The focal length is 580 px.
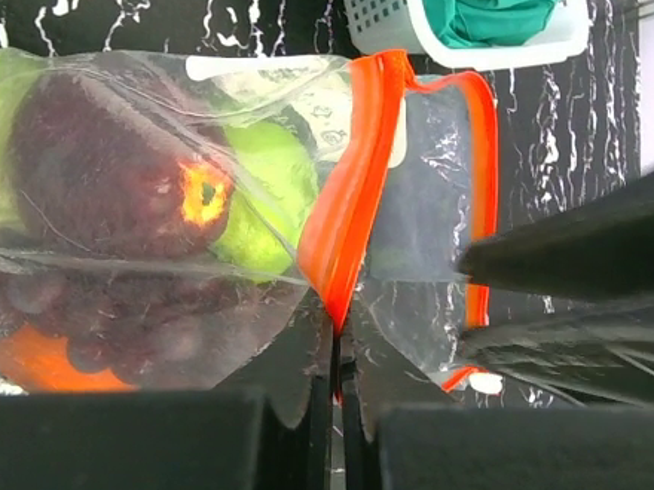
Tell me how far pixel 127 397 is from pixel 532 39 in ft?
1.821

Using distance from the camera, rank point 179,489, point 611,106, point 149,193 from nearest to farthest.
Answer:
point 179,489, point 149,193, point 611,106

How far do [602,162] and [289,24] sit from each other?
1.762ft

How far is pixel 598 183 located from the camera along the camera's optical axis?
772mm

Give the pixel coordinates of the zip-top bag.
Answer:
(422, 196)

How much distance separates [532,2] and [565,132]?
33.9 cm

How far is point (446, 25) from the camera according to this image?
0.407m

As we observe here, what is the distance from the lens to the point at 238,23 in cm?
41.9

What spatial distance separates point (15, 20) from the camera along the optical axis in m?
0.325

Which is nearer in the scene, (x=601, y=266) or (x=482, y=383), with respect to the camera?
(x=601, y=266)

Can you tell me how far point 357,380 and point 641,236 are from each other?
0.334ft

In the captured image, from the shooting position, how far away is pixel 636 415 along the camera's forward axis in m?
0.036

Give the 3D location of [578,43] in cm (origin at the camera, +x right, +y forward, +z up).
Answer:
(24.0, 53.2, 19.2)

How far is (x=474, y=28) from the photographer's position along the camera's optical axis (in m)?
0.437

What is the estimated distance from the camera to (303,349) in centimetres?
10.2

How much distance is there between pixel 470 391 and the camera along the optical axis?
569 millimetres

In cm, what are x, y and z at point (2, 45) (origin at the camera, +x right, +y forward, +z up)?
(-18.0, 32.1, 11.1)
